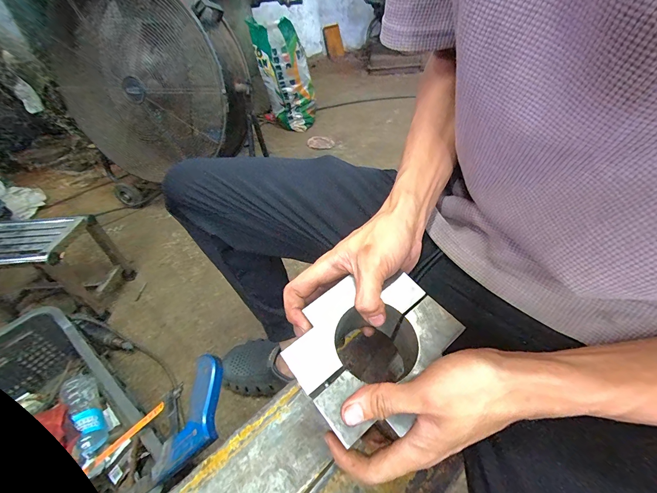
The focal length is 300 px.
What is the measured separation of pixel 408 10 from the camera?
270 mm

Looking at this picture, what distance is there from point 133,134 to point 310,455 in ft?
4.270

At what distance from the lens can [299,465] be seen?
0.319 metres

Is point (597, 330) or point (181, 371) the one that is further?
point (181, 371)

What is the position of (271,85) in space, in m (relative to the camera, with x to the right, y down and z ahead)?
(-0.325, -0.922, 1.711)

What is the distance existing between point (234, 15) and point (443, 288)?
7.065ft

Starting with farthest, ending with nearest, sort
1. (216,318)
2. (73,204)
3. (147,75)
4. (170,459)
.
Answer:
(73,204), (147,75), (216,318), (170,459)

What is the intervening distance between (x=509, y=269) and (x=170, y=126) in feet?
4.832

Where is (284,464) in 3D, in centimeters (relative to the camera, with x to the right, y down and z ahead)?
(-4.7, 23.2, 32.0)

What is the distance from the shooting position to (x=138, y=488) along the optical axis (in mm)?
424

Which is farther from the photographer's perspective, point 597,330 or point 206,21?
point 206,21

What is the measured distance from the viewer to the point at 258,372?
0.679 m

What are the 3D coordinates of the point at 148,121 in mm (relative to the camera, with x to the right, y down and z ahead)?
(-699, -484, 1163)

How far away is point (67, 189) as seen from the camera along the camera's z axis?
4.777ft

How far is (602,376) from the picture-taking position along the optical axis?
0.178 m

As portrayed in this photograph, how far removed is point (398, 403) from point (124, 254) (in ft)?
3.827

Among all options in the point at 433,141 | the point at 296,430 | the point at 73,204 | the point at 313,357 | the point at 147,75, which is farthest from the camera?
the point at 73,204

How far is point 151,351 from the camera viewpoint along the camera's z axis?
2.578 ft

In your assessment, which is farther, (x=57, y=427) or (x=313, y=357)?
(x=57, y=427)

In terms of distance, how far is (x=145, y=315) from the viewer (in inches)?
34.12

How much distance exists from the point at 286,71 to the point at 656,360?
182.9cm

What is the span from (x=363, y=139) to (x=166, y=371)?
1.334 metres

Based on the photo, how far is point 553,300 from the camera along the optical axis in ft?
0.863
